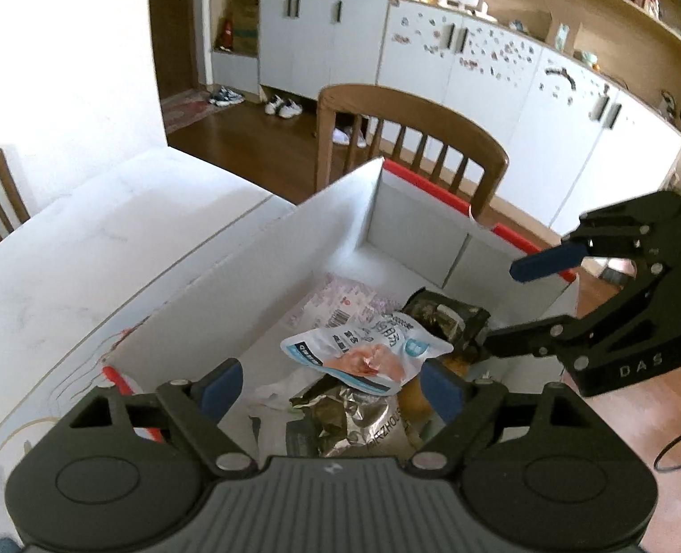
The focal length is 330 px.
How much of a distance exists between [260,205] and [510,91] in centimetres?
154.3

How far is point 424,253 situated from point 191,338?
23.0cm

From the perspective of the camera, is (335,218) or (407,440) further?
(335,218)

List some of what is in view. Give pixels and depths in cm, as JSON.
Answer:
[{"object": "silver foil pack", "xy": [358, 424], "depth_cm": 17.0}, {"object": "chicken-breast pouch", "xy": [361, 351], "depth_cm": 20.3}, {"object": "cardboard box", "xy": [255, 272], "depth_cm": 22.5}, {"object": "white table", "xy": [89, 253], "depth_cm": 31.5}]

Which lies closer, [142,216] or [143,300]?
[143,300]

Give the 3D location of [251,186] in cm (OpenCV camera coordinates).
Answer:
(-11.8, -12.1, 42.1)

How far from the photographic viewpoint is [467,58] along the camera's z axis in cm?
132.0

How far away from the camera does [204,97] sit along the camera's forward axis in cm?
241.3

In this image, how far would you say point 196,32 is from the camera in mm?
2111

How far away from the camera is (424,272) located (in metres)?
0.340

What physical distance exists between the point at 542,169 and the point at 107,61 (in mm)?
1970

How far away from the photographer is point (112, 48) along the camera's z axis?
2.269 ft

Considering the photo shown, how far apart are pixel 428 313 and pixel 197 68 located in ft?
10.419

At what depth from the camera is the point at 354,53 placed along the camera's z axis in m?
1.654

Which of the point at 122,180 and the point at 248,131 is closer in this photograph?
the point at 122,180

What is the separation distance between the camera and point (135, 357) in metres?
0.157

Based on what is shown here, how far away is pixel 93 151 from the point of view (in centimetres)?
86.2

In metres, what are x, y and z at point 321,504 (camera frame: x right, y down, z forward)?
(-0.003, 0.038, 0.045)
